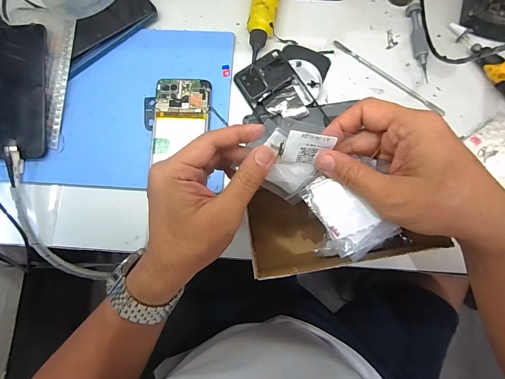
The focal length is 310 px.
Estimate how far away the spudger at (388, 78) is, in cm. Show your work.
Edges: (333, 42), (444, 115)
Physical size parallel to the image plane ~ 17.5 cm
Apparent size = sqrt((444 - 333)**2 + (115 - 42)**2) = 133 px
Depth = focal length * physical size / apparent size = 310 * 17.5 / 133 = 40.8 cm
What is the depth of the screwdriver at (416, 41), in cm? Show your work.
Edges: (411, 3), (426, 82)
Physical size parallel to the image plane ~ 10.5 cm
Apparent size = sqrt((426 - 411)**2 + (82 - 3)**2) = 80 px
Depth = focal length * physical size / apparent size = 310 * 10.5 / 80 = 40.7 cm
